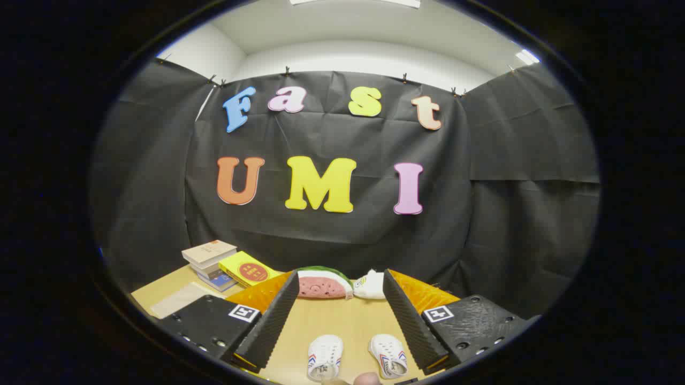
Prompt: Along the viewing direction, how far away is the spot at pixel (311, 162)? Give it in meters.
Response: Estimated at 0.897 meters.

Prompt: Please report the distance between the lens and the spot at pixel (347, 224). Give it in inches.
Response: Looks like 35.1 inches.

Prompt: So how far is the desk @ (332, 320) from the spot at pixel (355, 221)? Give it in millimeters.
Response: Roughly 578 millimeters.

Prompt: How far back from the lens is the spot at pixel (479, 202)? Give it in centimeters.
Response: About 78.4 centimeters.

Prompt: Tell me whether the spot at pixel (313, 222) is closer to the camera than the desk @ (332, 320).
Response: no

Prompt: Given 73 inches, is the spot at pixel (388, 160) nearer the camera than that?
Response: yes

